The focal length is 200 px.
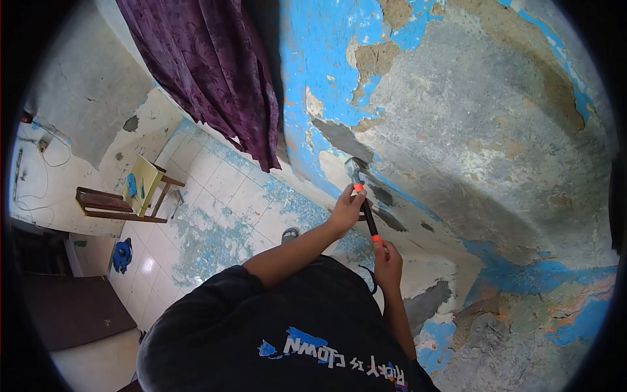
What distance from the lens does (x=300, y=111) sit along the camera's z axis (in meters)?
0.44

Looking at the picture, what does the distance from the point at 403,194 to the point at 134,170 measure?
194.7cm

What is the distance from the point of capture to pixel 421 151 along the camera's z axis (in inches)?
12.60

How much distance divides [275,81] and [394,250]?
48.4 centimetres

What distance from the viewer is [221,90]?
403mm

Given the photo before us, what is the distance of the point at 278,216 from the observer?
4.979ft

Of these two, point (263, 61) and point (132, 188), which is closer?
point (263, 61)

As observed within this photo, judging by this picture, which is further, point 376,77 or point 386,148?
point 386,148

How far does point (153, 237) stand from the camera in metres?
1.49

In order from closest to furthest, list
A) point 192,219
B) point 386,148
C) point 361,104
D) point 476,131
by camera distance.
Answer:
point 476,131 → point 361,104 → point 386,148 → point 192,219

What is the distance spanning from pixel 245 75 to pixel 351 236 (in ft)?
4.37

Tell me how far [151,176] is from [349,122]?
1524 mm

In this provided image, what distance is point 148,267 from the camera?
143.9 cm

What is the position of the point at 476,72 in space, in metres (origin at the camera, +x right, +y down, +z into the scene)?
(0.169, -0.140, 0.127)

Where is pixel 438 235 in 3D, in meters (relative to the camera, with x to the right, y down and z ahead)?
(0.403, 0.108, 0.581)

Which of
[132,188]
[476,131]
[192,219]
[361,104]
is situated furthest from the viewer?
[192,219]

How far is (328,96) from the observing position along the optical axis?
1.101 ft

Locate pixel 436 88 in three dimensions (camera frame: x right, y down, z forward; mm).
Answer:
(147, -144, 187)

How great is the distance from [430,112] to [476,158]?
4.13 inches

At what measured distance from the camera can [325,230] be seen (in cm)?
43.2

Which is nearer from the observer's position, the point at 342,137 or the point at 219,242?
the point at 342,137

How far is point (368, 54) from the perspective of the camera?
20.3 centimetres

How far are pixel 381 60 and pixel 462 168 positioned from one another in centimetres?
22.2
